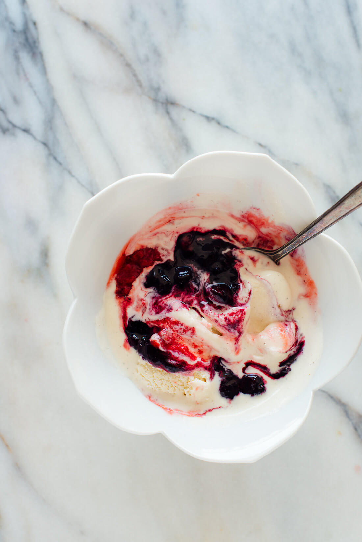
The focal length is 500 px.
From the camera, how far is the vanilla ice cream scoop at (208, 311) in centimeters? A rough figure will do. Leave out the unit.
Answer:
25
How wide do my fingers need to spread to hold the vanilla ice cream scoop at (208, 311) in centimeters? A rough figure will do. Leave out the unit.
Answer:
10
